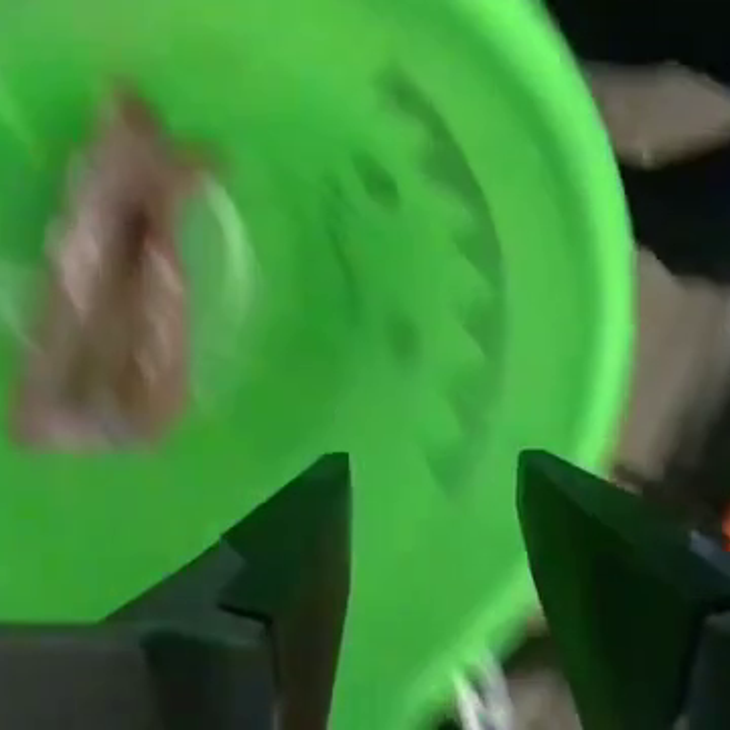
What distance lies between the green bucket at pixel [408, 242] and the tips of the gripper? -> around 7.9 centimeters
